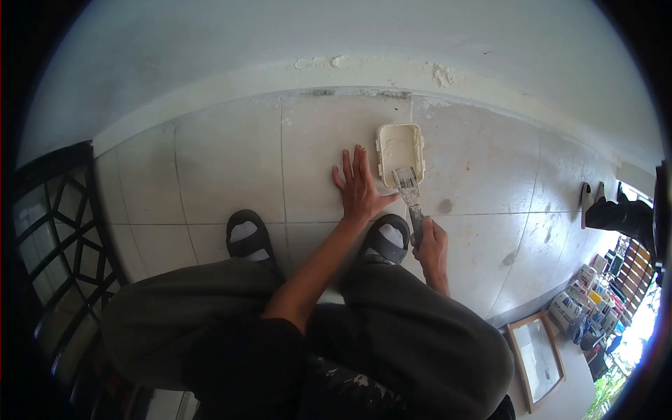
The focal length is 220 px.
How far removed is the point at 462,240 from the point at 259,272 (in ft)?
1.985

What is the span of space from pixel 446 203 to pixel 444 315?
0.423 meters

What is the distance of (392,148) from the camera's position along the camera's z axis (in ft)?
1.494

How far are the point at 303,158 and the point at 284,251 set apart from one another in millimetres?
242

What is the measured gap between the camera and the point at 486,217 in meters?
0.606

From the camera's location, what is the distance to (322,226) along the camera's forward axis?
0.528m

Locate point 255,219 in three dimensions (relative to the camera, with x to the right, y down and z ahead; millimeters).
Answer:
(-206, 11, 486)

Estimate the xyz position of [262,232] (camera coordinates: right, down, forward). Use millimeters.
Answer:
(-194, 43, 502)

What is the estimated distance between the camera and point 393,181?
0.461 meters

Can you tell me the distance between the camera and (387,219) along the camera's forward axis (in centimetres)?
51.0

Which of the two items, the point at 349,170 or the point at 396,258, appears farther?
the point at 396,258

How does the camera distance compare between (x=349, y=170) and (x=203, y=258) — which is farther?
(x=203, y=258)

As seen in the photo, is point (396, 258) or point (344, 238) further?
point (396, 258)

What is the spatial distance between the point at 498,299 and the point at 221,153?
1238 millimetres

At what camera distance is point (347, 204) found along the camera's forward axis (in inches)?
18.53

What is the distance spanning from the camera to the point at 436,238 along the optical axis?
36.4 cm

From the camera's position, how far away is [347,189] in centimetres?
46.2

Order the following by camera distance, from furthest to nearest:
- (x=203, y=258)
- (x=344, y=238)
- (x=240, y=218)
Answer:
(x=203, y=258) > (x=240, y=218) > (x=344, y=238)

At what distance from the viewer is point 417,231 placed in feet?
1.317

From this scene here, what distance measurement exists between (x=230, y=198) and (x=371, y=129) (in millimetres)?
375

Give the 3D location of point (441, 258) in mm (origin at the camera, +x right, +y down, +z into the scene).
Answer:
(179, 78, 350)

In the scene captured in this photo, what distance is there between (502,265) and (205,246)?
3.581ft

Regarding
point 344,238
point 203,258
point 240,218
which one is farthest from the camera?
point 203,258
